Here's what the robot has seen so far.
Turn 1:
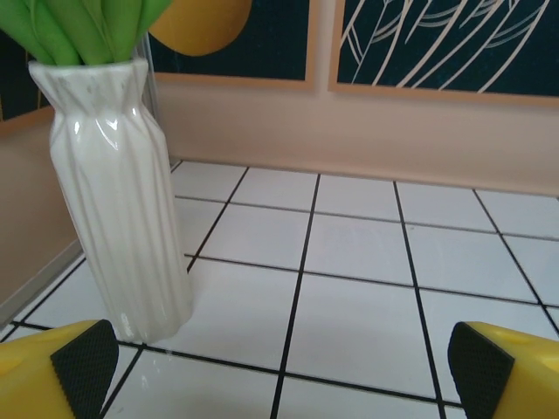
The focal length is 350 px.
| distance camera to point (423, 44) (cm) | 40.7 |
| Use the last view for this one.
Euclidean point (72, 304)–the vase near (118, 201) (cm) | 14.5 |
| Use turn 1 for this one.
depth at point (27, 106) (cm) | 32.7 |
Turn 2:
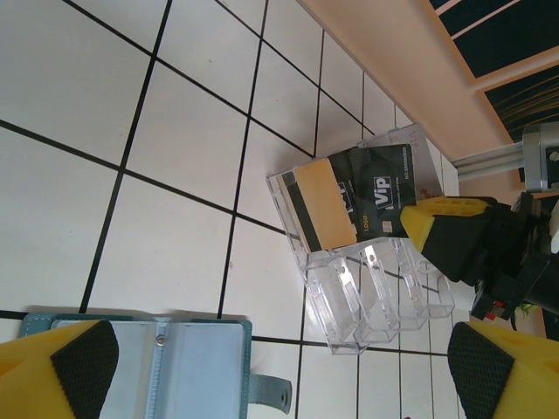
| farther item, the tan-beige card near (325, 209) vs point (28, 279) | tan-beige card near (325, 209) |
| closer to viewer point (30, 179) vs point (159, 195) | point (30, 179) |
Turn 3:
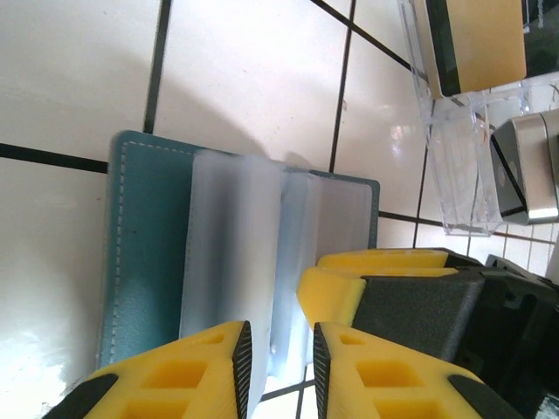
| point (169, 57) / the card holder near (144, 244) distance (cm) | 6.9 |
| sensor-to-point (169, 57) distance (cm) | 12.7 |
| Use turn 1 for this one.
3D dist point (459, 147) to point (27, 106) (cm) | 50.1 |
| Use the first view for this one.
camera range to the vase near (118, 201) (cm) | 18.2 |
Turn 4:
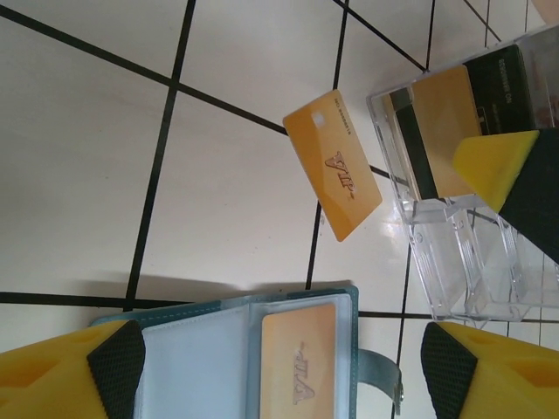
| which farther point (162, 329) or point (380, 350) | point (380, 350) |
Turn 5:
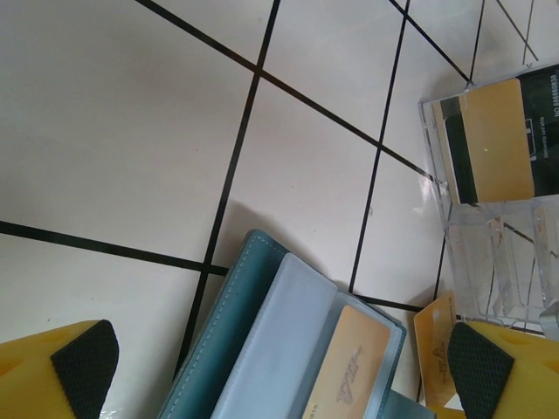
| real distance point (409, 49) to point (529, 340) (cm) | 22.5 |
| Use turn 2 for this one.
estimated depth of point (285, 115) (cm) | 37.3 |
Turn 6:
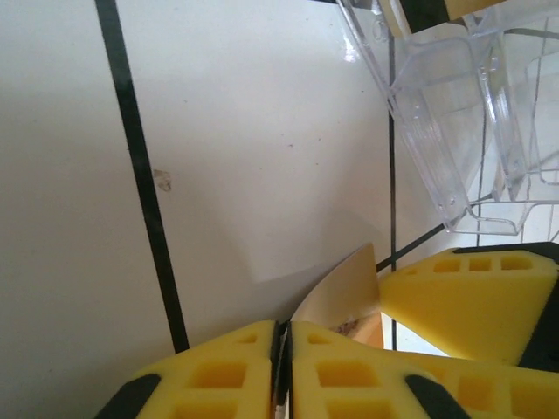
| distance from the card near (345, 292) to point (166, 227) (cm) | 7.4 |
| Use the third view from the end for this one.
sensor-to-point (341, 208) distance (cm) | 22.3 |
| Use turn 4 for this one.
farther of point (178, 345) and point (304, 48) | point (304, 48) |
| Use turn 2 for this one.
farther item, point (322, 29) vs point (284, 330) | point (322, 29) |
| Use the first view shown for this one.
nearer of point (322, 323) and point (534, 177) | point (322, 323) |
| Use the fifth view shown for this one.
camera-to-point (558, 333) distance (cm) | 18.7 |
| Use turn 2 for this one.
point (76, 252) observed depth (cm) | 20.7 |
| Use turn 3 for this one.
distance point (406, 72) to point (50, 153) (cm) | 21.0 |
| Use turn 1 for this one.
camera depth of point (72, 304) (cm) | 27.3 |
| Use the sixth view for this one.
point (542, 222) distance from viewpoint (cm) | 33.2 |
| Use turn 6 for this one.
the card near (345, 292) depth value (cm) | 12.7 |
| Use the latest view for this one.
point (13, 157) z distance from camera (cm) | 6.0 |
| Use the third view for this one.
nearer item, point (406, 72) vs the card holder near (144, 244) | card holder near (144, 244) |
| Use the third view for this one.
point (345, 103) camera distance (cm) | 19.1 |
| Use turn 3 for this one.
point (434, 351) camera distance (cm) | 11.4 |
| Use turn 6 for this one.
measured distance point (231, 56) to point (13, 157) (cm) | 5.2 |
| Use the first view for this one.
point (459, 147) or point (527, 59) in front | point (527, 59) |
